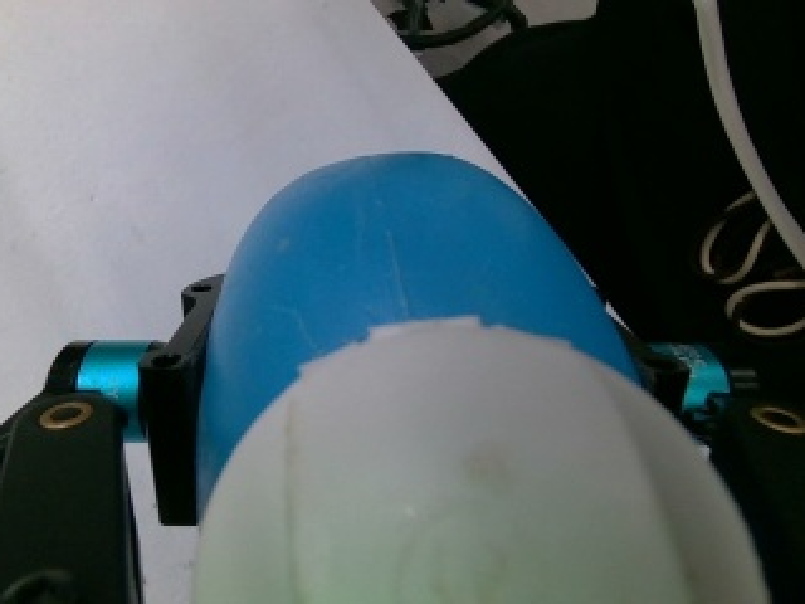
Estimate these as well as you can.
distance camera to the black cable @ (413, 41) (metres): 0.868
